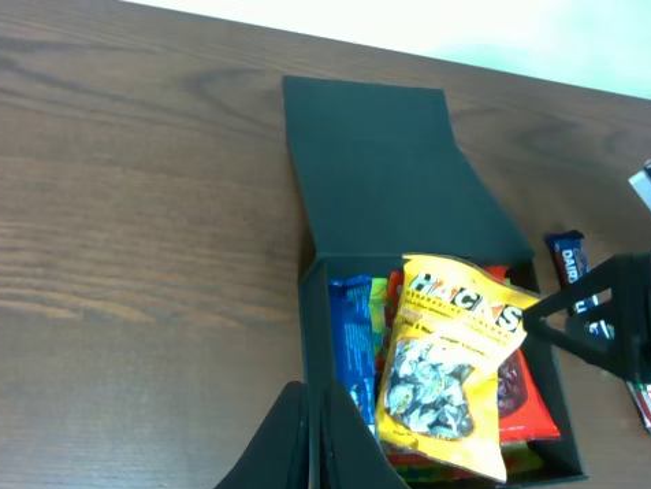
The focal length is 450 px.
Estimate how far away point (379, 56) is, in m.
0.545
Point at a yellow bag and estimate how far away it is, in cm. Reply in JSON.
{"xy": [460, 333], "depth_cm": 34.5}
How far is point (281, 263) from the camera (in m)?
0.423
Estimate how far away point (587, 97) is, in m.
0.605
